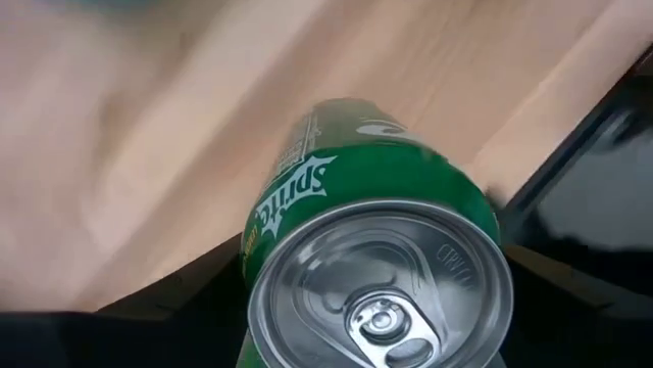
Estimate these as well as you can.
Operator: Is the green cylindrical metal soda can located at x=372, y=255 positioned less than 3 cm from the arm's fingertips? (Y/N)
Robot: N
